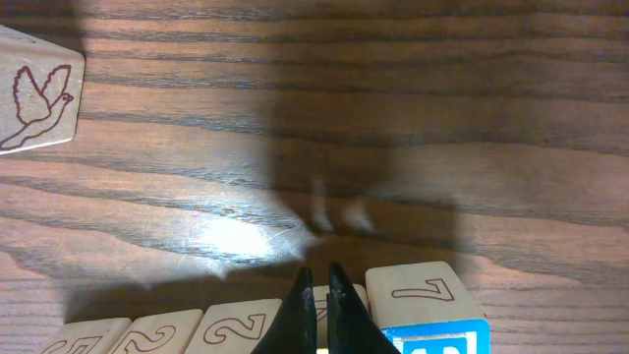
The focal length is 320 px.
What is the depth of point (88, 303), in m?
0.125
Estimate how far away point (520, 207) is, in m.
0.108
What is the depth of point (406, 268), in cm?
11.1
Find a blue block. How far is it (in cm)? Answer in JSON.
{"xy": [457, 337], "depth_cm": 8.5}
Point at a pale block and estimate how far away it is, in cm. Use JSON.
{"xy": [234, 324], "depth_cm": 11.0}
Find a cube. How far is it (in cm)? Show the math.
Location: (42, 68)
Edges: (42, 40), (42, 146)
Span in the image = 146 - 40 = 106 px
Actual span ≈ 3.0 cm
Distance = focal length · actual span / span in the image = 320 · 3.0 / 106 = 9.1 cm
